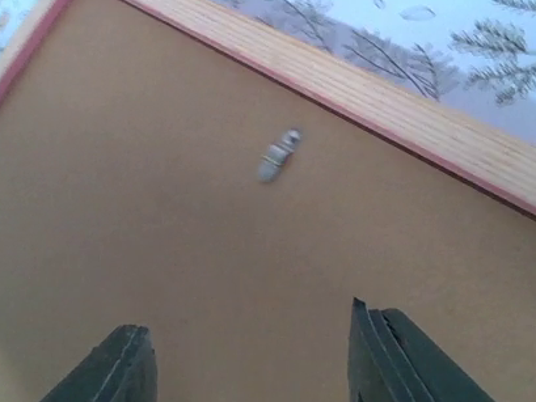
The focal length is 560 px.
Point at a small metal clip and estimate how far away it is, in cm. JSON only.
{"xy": [281, 149], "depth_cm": 20.6}
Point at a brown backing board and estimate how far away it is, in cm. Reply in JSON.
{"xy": [104, 223], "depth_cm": 24.4}
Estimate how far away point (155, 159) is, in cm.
24.2
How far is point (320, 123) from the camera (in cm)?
20.3
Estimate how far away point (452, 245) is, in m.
0.165
